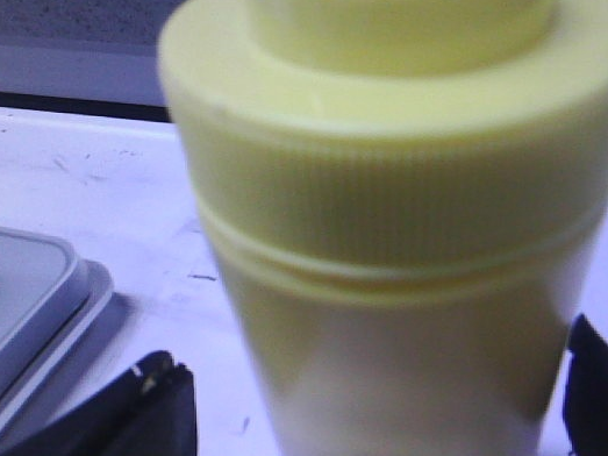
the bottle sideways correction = 0.002 metres to the right
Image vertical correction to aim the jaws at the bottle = Up
